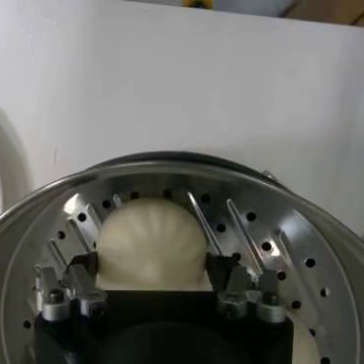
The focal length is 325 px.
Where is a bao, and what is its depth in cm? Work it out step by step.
Pixel: (150, 244)
Edges: (96, 244), (207, 244)
Apparent span = 207 - 96 = 111 px
True span: about 8.3 cm
Depth = focal length * true span / apparent span = 325 * 8.3 / 111 = 24.3 cm
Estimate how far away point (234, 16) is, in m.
0.35
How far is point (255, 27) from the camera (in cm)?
35.4
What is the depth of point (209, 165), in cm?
17.0
